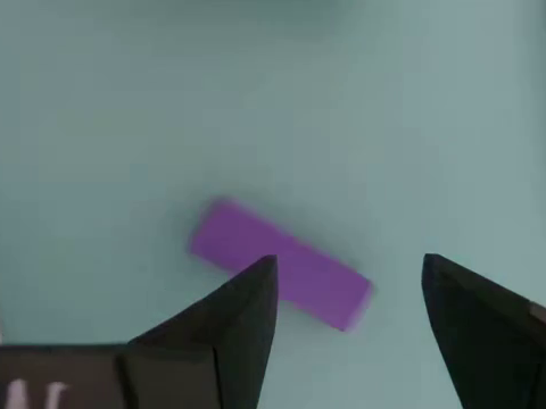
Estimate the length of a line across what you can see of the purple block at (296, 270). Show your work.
Real size ≈ 7.8 cm
Opposite edges: (202, 221), (364, 307)
Size in the image = √((364 - 202)² + (307 - 221)²) = 183 px
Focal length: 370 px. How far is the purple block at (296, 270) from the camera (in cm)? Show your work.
Distance from the camera = focal length · real size / size in the image = 370 · 7.8 / 183 = 15.8 cm
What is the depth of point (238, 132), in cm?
15.7
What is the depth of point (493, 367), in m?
0.070
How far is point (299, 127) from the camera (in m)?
0.163
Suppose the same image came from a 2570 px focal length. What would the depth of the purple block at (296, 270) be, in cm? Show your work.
Distance from the camera = focal length · real size / size in the image = 2570 · 7.8 / 183 = 109.5 cm
